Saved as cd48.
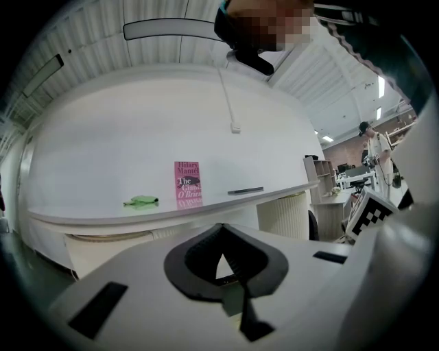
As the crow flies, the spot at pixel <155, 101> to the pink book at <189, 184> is 848mm.
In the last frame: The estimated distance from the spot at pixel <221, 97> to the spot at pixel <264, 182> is 981mm.
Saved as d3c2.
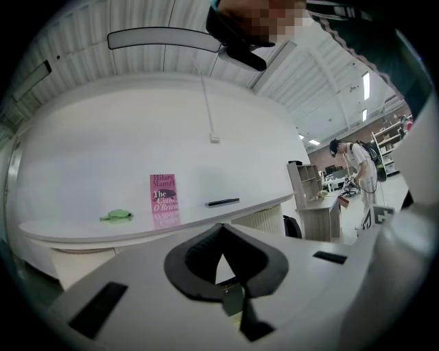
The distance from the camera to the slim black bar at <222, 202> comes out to 624mm.
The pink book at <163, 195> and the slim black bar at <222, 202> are 371mm apart.
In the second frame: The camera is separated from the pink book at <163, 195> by 592mm.
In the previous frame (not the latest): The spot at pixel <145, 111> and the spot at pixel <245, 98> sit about 1105mm from each other.
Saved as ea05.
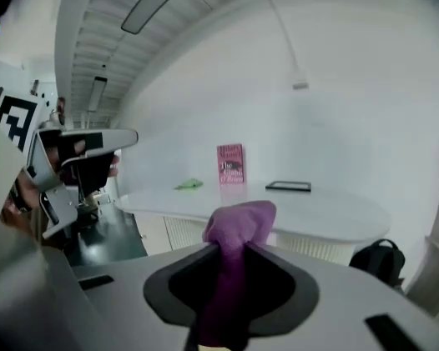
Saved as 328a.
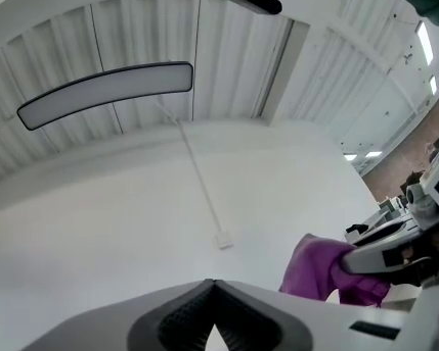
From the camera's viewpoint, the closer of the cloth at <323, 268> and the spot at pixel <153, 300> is the spot at pixel <153, 300>.
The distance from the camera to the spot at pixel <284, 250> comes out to 862mm.
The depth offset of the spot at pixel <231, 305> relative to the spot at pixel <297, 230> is -897mm.
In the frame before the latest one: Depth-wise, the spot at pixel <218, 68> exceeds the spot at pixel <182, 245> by 265mm.
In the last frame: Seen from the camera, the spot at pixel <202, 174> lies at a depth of 1145mm.
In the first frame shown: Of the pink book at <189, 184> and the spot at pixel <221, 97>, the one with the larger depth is the spot at pixel <221, 97>.
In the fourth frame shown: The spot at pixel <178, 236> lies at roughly 816mm from the camera.
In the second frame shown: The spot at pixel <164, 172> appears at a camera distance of 691mm.
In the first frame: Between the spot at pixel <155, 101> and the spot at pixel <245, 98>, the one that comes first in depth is the spot at pixel <155, 101>.
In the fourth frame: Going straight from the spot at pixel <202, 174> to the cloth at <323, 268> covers 1040mm.
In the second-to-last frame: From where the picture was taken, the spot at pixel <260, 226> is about 110mm away.
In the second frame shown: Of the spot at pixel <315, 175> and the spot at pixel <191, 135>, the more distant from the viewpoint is the spot at pixel <315, 175>.
